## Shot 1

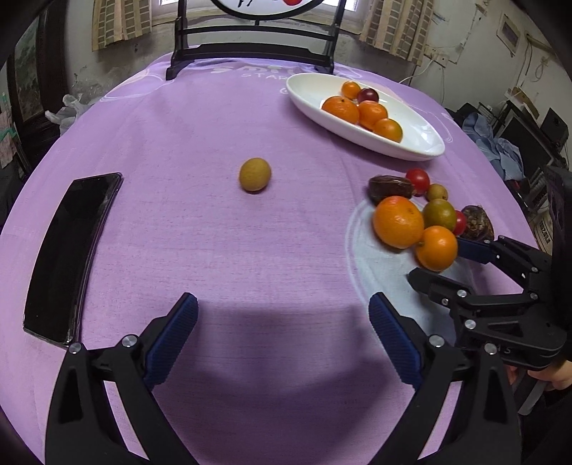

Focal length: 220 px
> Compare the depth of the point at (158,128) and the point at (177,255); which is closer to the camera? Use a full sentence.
Between the point at (158,128) and the point at (177,255), the one closer to the camera is the point at (177,255).
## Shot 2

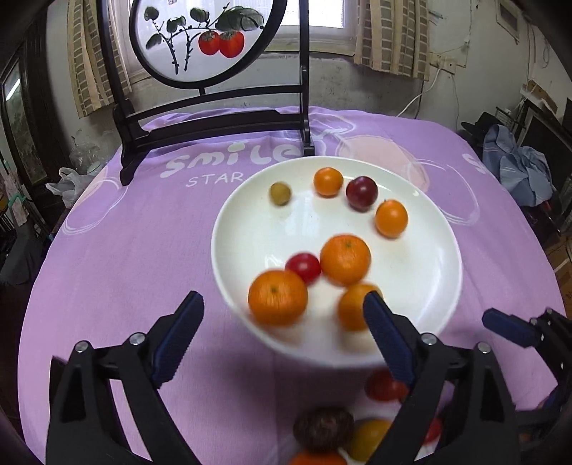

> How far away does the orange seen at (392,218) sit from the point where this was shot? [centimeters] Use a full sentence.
Seen from the camera, the orange seen at (392,218) lies at a depth of 20.4 cm.
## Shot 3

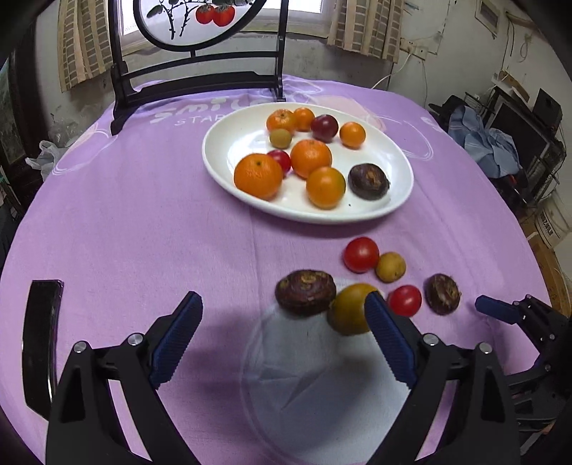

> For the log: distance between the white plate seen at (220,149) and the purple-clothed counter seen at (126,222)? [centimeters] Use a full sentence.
A string stretched from the white plate seen at (220,149) to the purple-clothed counter seen at (126,222) would measure 14.0 cm.
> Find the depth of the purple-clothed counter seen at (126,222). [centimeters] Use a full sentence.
The purple-clothed counter seen at (126,222) lies at roughly 19.1 cm from the camera.
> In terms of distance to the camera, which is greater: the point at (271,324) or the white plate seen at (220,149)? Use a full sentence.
As for the point at (271,324) and the white plate seen at (220,149), the farther away is the white plate seen at (220,149).
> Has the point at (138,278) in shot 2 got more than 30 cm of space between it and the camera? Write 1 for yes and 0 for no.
0
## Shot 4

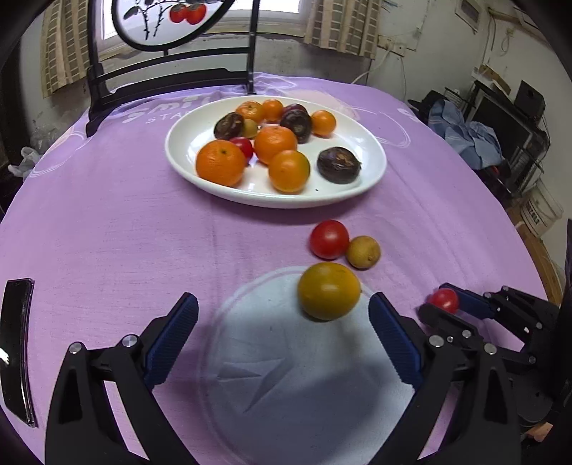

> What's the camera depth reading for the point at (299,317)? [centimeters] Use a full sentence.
In camera coordinates, the point at (299,317) has a depth of 14.2 cm.
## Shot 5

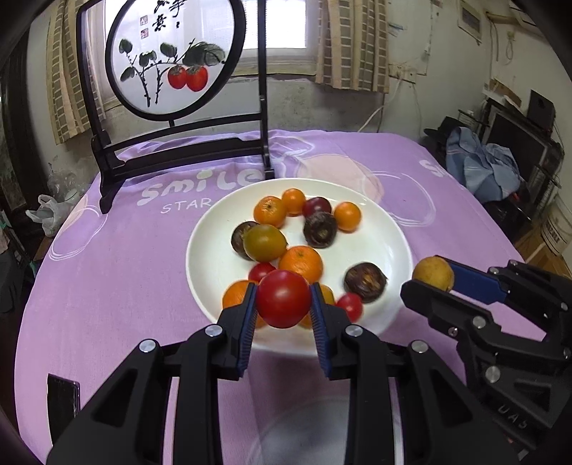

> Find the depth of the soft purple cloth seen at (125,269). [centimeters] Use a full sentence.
Relative to the camera, the soft purple cloth seen at (125,269) sits at a depth of 24.1 cm.
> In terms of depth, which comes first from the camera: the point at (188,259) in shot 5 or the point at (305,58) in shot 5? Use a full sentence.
Comparing the point at (188,259) in shot 5 and the point at (305,58) in shot 5, the smaller distance from the camera belongs to the point at (188,259) in shot 5.
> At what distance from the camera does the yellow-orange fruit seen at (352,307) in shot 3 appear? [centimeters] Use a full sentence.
Looking through the camera, the yellow-orange fruit seen at (352,307) in shot 3 is about 13.5 cm away.
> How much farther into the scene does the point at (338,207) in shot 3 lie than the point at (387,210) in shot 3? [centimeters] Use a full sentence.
The point at (338,207) in shot 3 is farther from the camera than the point at (387,210) in shot 3 by 3.4 cm.
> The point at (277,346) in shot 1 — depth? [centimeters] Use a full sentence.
The camera is separated from the point at (277,346) in shot 1 by 11.4 cm.
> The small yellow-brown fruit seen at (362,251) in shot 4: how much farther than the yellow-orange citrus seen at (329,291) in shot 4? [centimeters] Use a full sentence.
Along the depth axis, the small yellow-brown fruit seen at (362,251) in shot 4 lies beyond the yellow-orange citrus seen at (329,291) in shot 4 by 3.3 cm.
